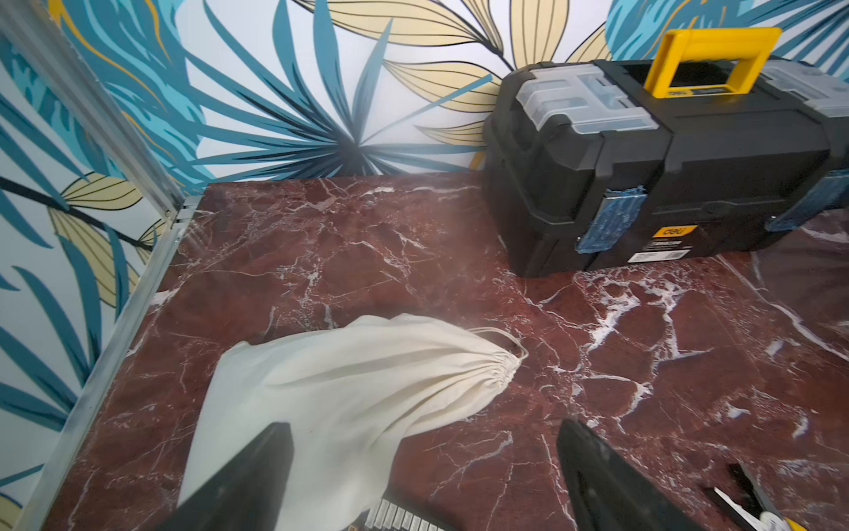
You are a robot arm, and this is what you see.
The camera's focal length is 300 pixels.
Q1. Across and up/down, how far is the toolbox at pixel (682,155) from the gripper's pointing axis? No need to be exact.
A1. 9 in right, then 2 in up.

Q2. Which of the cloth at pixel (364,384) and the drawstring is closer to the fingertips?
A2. The cloth.

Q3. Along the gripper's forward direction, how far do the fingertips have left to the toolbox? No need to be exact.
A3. Approx. 9 in.

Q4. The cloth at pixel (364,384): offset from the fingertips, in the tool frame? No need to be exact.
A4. 2 in left, then 3 in down, then 4 in forward.

